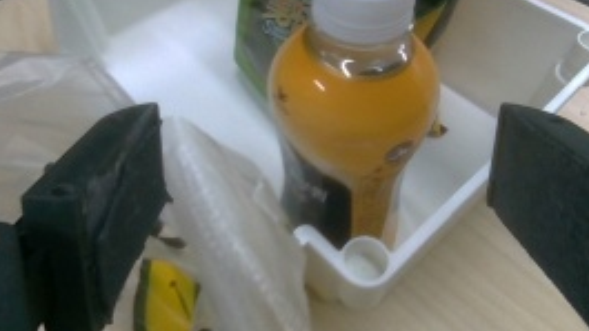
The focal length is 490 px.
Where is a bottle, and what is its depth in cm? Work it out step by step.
Pixel: (352, 85)
Opposite edges: (270, 95), (436, 95)
Apparent size = 436 - 270 = 166 px
Real size ≈ 5.5 cm
Depth = focal length · real size / apparent size = 490 · 5.5 / 166 = 16.2 cm
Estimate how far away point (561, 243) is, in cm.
8.0
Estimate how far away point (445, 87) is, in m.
0.33
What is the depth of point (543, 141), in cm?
8.3
